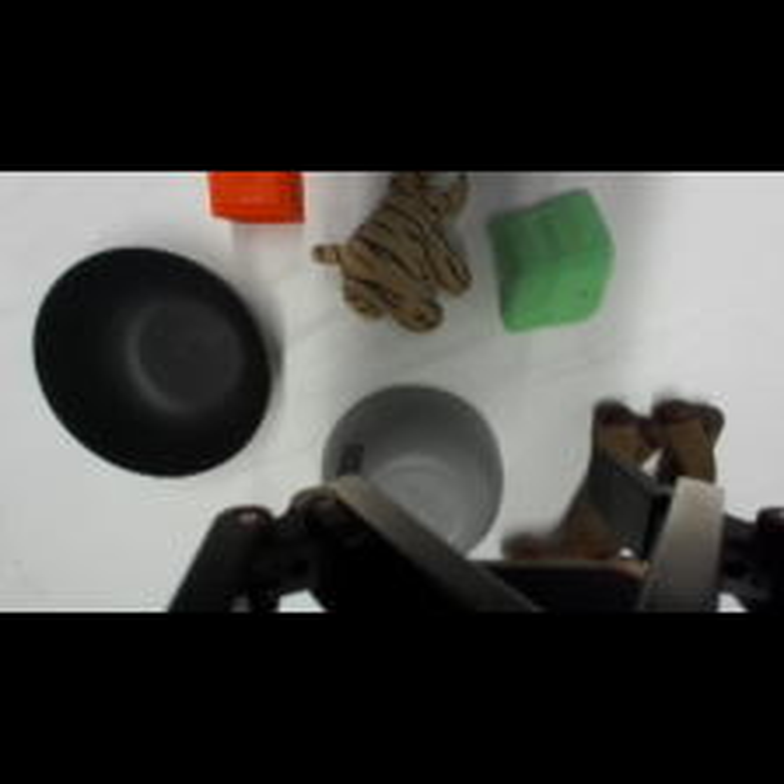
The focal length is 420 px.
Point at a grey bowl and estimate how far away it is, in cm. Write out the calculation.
Pixel: (414, 460)
Opposite edges: (344, 415), (500, 495)
Size in pixels = √((500 − 344)² + (495 − 415)²) = 175 px
Actual size ≈ 15.6 cm
Depth = focal length × actual size / size in pixels = 420 × 15.6 / 175 = 37.4 cm
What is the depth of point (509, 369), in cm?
38.6
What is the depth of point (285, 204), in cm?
30.5
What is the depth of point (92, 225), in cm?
35.1
